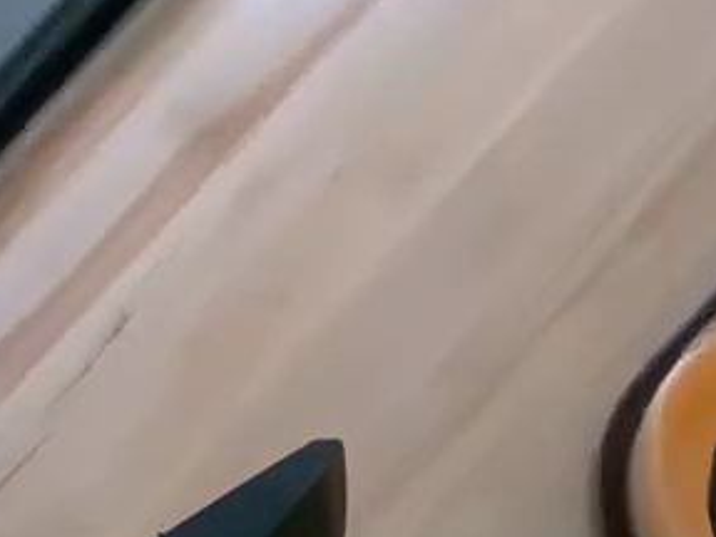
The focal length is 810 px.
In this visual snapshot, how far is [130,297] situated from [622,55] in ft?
0.747

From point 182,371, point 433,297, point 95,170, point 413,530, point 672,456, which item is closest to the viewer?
point 672,456

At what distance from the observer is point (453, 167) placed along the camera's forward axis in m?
0.327

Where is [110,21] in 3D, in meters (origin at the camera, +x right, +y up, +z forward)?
(-0.114, 0.115, 0.409)

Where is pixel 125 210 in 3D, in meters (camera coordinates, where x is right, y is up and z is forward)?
(-0.101, 0.025, 0.376)

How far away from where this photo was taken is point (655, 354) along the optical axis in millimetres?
258

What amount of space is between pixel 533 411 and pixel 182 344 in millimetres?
149

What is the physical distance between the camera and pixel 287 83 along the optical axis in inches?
14.46

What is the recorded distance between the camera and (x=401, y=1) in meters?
0.361

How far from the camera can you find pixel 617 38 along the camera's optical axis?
320 millimetres

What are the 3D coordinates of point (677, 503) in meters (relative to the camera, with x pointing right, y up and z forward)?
(0.076, -0.056, 0.179)

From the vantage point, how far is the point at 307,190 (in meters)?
0.347

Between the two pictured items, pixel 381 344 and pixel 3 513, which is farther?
pixel 3 513

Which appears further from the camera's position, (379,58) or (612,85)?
(379,58)

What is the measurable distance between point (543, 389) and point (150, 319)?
0.556ft

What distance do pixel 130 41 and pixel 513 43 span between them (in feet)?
0.600

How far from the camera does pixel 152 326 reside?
0.353 meters

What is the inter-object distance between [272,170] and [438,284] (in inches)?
3.64

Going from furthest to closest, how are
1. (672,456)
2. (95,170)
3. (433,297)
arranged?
(95,170), (433,297), (672,456)

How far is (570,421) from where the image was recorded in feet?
0.918

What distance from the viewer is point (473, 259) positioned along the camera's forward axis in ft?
1.024

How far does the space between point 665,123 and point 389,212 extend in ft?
0.372

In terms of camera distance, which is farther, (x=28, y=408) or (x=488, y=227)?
(x=28, y=408)
